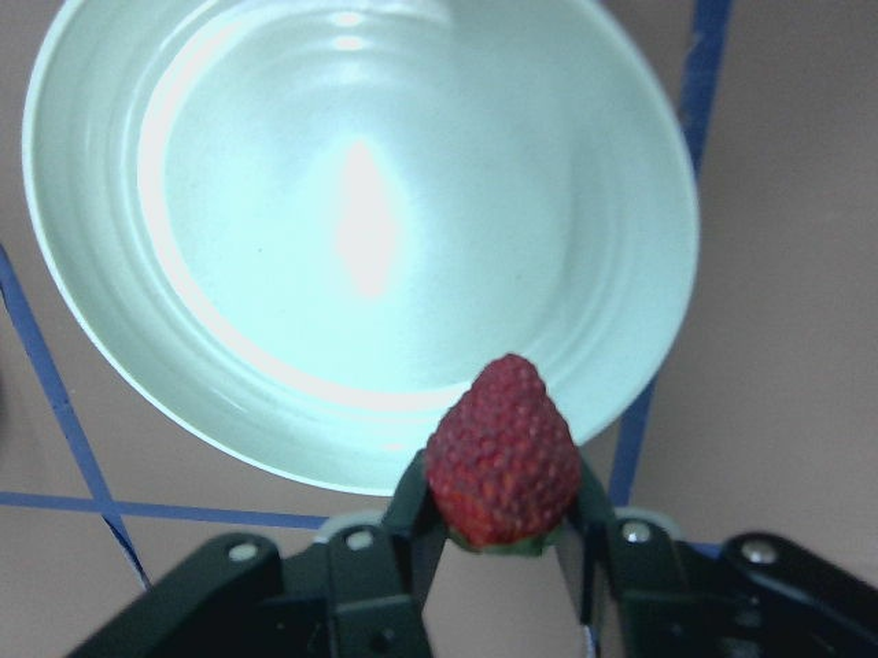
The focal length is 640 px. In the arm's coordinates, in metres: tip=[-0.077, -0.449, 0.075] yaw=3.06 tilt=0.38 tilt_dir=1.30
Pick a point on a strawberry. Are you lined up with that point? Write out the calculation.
Strawberry: at (501, 455)
Spot straight below the gripper: (503, 312)
Offset right in the picture ~ 0.001 m
Offset up in the picture ~ 0.024 m (measured in the arm's xy plane; from this camera angle, the point appears below the landing spot)
Picture right, in the arm's axes = (cos(yaw), sin(yaw)) = (cos(3.06), sin(3.06)) = (-0.997, 0.082)
Picture up, in the arm's axes = (-sin(yaw), cos(yaw)) = (-0.082, -0.997)
Move = offset right * picture right + offset up * picture up = 0.001 * (-0.997, 0.082) + 0.024 * (-0.082, -0.997) = (-0.003, -0.024) m
New position = tip + move = (-0.077, -0.449) + (-0.003, -0.024) = (-0.080, -0.473) m
Length of the move = sqrt((-0.003)**2 + (-0.024)**2) = 0.024 m
Lined up (within 0.02 m)? 0.024 >= 0.02, so no
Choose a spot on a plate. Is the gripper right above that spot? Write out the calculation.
Plate: at (309, 209)
Spot straight below the gripper: (503, 312)
Offset right in the picture ~ -0.064 m
Offset up in the picture ~ 0.039 m
Picture right, in the arm's axes = (cos(yaw), sin(yaw)) = (cos(3.06), sin(3.06)) = (-0.997, 0.082)
Picture up, in the arm's axes = (-sin(yaw), cos(yaw)) = (-0.082, -0.997)
Move = offset right * picture right + offset up * picture up = -0.064 * (-0.997, 0.082) + 0.039 * (-0.082, -0.997) = (0.061, -0.044) m
New position = tip + move = (-0.077, -0.449) + (0.061, -0.044) = (-0.016, -0.493) m
Length of the move = sqrt(0.061**2 + (-0.044)**2) = 0.075 m
Lined up (within 0.02 m)? 0.075 >= 0.02, so no
